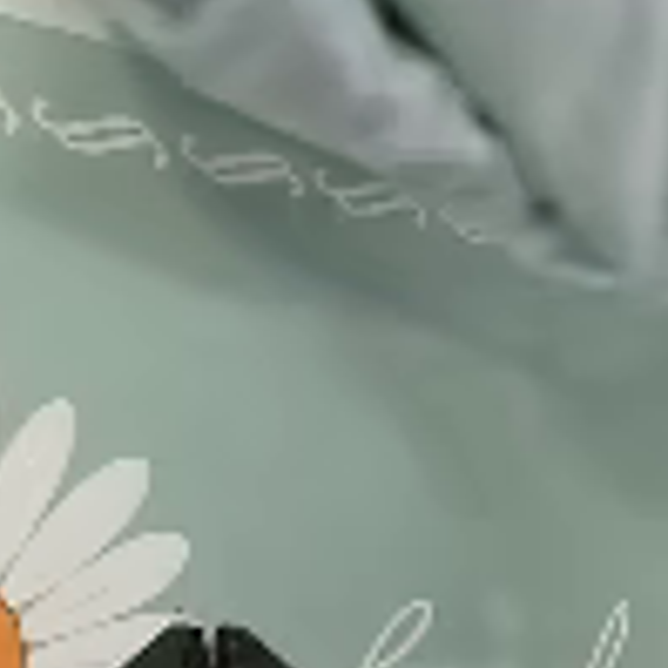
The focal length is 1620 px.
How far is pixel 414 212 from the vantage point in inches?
15.19

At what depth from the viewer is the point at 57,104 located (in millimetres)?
335

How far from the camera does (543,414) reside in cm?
40.7

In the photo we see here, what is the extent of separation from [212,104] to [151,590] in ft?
0.35

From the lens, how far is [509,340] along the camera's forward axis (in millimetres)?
401

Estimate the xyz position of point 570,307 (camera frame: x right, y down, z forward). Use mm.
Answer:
(59, -7, 412)

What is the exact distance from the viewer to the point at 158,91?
1.143 feet

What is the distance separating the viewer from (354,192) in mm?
376

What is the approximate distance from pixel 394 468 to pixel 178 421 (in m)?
0.06

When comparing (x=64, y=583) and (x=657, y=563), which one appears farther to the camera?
(x=657, y=563)

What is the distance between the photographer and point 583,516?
1.357ft

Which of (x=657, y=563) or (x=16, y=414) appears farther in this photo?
(x=657, y=563)

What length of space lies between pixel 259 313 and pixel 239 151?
0.04m

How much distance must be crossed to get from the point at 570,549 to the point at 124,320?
0.14 m

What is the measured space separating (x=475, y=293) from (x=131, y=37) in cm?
10.6

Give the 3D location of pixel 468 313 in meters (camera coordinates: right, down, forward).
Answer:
(0.032, -0.005, 0.394)

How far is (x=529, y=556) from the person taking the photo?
40.4 centimetres

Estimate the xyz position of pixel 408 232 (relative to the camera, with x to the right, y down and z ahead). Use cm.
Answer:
(1.7, -2.4, 38.4)

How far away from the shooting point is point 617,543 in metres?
0.42

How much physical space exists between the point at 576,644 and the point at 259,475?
0.10m
